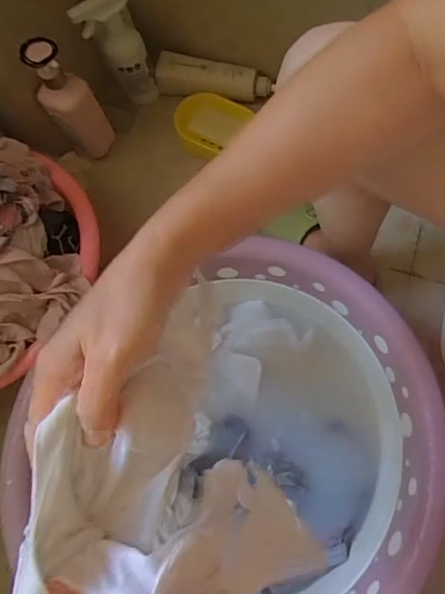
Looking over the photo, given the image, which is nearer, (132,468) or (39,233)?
(132,468)

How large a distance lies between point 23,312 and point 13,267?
0.06 m

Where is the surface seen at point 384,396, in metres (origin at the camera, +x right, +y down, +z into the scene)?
(0.243, 0.145, 0.687)

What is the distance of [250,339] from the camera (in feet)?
2.37

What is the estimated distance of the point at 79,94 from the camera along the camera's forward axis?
0.78m

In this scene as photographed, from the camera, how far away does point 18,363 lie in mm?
685

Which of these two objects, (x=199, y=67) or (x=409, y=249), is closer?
(x=409, y=249)

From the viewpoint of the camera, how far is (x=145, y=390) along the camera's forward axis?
1.013 ft

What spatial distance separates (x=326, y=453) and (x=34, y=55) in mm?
703

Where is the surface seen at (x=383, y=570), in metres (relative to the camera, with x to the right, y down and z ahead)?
(0.182, 0.299, 0.531)

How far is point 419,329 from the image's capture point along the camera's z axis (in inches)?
29.49

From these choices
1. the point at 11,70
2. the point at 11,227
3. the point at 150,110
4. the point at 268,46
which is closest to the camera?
the point at 11,227

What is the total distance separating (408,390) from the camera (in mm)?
567

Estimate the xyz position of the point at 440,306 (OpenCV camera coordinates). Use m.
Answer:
(0.372, 0.015, 0.760)

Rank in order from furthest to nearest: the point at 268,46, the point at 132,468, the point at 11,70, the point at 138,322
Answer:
the point at 268,46
the point at 11,70
the point at 132,468
the point at 138,322

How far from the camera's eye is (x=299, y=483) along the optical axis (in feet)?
2.13

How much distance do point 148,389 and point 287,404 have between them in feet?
1.41

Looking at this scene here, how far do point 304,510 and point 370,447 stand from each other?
124 mm

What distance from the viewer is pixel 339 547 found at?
61.8 cm

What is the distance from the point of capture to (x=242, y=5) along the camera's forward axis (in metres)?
0.75

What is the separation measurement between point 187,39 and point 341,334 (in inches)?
23.30

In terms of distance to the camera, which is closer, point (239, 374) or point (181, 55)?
point (239, 374)

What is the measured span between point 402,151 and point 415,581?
1.416 feet
